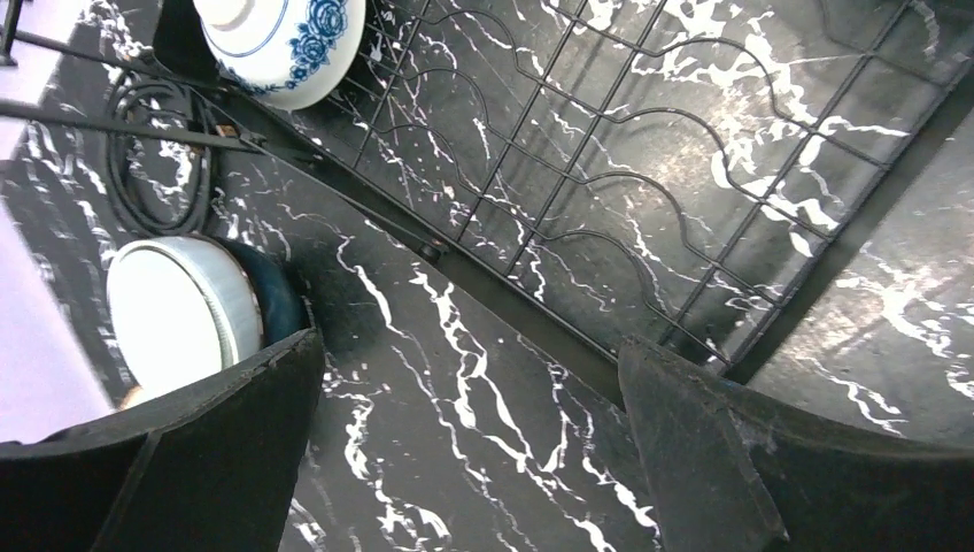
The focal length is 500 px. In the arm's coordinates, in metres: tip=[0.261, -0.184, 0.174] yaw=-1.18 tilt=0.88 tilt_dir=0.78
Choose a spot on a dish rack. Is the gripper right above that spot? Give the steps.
Dish rack: pixel (640, 150)
Going straight down, the gripper lands at: (585, 292)
Gap right in the picture ≈ 0.030 m
Gap up in the picture ≈ 0.080 m
Picture right, in the arm's axes = (cos(yaw), sin(yaw)) = (cos(-1.18), sin(-1.18)) = (0.381, -0.925)
Picture up, in the arm's axes = (-sin(yaw), cos(yaw)) = (0.925, 0.381)
Move = gap right × picture right + gap up × picture up = 0.030 × (0.381, -0.925) + 0.080 × (0.925, 0.381) = (0.085, 0.003) m
New position = tip + move = (0.261, -0.184) + (0.085, 0.003) = (0.346, -0.181) m
Length of the move = √(0.085² + 0.003²) = 0.085 m
Lined up (within 0.02 m)? 0.085 ≥ 0.02, so no
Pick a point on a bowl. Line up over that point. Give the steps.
Bowl: pixel (281, 43)
Going straight down, the gripper lands at: (585, 292)
Gap right in the picture ≈ -0.164 m
Gap up in the picture ≈ 0.144 m
Picture right, in the arm's axes = (cos(yaw), sin(yaw)) = (cos(-1.18), sin(-1.18)) = (0.381, -0.925)
Picture up, in the arm's axes = (-sin(yaw), cos(yaw)) = (0.925, 0.381)
Move = gap right × picture right + gap up × picture up = -0.164 × (0.381, -0.925) + 0.144 × (0.925, 0.381) = (0.071, 0.207) m
New position = tip + move = (0.261, -0.184) + (0.071, 0.207) = (0.332, 0.023) m
Length of the move = √(0.071² + 0.207²) = 0.219 m
Lined up before moving (within 0.02 m)? 0.219 ≥ 0.02, so no
